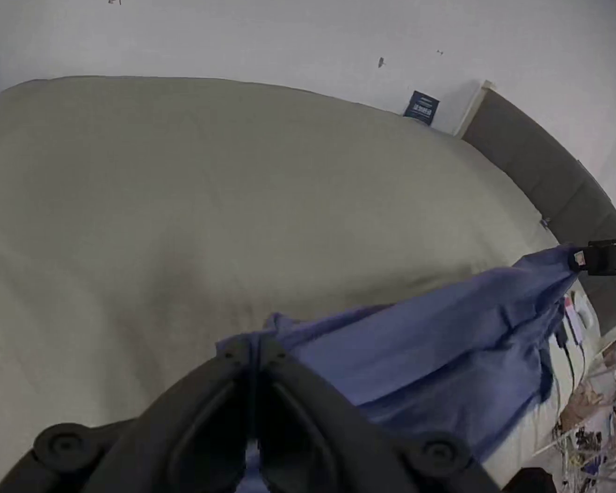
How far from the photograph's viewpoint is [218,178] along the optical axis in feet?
1.209

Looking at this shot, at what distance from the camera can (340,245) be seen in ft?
1.196

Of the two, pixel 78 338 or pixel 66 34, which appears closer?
pixel 78 338

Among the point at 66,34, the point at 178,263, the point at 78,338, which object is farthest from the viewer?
the point at 66,34

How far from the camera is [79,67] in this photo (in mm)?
503

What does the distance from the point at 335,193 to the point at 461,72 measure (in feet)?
3.337

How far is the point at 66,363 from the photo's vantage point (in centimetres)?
15.9

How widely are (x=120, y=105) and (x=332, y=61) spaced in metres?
0.662

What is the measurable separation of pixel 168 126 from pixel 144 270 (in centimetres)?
32.8

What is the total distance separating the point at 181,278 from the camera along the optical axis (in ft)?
0.842

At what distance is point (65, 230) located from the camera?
230mm

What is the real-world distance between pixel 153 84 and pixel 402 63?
0.856 metres

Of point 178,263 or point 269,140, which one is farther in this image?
point 269,140

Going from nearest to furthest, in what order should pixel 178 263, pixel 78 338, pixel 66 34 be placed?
pixel 78 338
pixel 178 263
pixel 66 34

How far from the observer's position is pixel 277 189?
15.51 inches

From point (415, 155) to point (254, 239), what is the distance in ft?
1.797

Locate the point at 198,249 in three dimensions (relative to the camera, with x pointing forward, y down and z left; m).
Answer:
(0.286, 0.004, 0.125)

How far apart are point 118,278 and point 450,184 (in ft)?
2.395

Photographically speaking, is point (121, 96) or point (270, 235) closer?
point (270, 235)

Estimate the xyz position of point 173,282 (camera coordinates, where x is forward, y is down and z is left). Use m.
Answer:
(0.251, 0.039, 0.138)

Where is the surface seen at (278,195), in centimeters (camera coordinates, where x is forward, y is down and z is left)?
(38.5, -7.5, 4.2)

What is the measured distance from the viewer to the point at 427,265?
0.402 m

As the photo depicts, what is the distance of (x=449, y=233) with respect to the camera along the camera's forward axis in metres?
0.484
